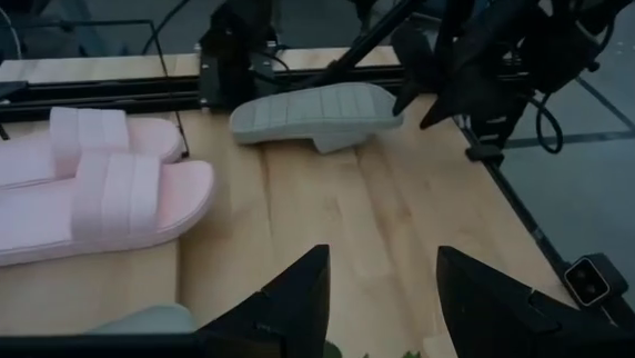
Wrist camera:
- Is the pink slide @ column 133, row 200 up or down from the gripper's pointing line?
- Move down.
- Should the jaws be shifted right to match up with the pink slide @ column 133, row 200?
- no
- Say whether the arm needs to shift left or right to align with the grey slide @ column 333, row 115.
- That's left.
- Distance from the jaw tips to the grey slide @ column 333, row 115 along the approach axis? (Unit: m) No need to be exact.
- That'd be 0.43 m.
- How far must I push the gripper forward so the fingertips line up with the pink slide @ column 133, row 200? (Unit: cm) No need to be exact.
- Estimated 23 cm.
